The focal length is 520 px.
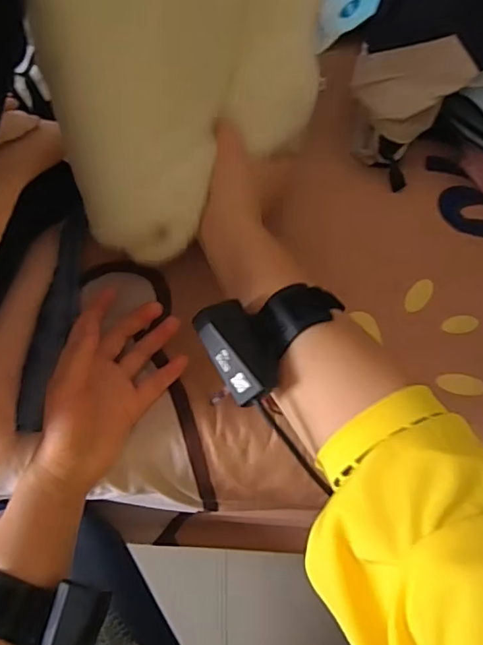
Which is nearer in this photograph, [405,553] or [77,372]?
[405,553]

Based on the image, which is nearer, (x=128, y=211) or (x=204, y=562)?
(x=128, y=211)

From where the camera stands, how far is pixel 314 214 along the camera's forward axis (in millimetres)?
514

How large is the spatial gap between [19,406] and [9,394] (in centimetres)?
1.7

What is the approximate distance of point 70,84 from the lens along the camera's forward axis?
0.401 m

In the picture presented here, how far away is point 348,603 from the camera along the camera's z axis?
307mm

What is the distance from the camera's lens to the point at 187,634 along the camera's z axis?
0.762 m

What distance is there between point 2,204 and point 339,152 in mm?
359

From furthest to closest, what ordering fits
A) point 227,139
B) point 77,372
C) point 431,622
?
point 227,139
point 77,372
point 431,622

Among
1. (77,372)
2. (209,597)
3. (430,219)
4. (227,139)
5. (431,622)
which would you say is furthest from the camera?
(209,597)

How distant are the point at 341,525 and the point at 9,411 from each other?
0.255 m

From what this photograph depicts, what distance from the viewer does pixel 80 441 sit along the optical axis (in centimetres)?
38.6

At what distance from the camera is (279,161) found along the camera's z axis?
490 mm

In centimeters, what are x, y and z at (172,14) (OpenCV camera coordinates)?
(-5.8, -25.2, 42.6)

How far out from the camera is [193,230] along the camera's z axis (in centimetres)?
42.8

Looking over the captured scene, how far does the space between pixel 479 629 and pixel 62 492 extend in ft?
0.916

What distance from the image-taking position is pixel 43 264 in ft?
1.491

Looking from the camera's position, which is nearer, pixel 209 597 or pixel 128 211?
pixel 128 211

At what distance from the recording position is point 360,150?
574 mm

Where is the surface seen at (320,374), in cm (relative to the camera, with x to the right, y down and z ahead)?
(5.0, 3.4, 34.5)

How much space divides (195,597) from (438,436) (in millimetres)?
630

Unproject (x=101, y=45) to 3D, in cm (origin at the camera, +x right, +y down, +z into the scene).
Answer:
(-11.4, -22.1, 41.1)

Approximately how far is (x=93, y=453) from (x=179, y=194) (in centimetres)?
21.5
